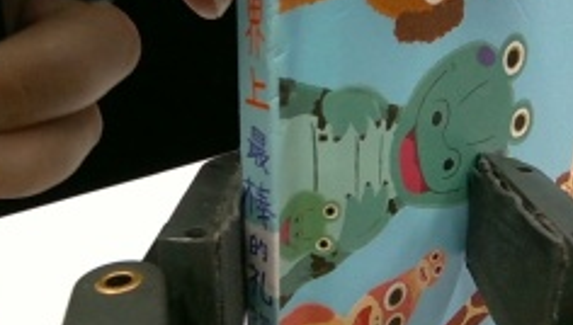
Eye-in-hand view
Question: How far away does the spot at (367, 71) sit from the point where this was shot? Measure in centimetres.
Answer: Around 8.1 cm.

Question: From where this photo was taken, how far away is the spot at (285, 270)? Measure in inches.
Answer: About 3.2 in from the camera.

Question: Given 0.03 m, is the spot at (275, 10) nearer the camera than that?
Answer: no

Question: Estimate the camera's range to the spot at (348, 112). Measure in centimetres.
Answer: About 8.1 cm from the camera.

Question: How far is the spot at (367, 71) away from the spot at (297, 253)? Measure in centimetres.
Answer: Roughly 3.0 cm.

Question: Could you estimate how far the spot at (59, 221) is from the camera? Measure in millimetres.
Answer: Around 351 mm.

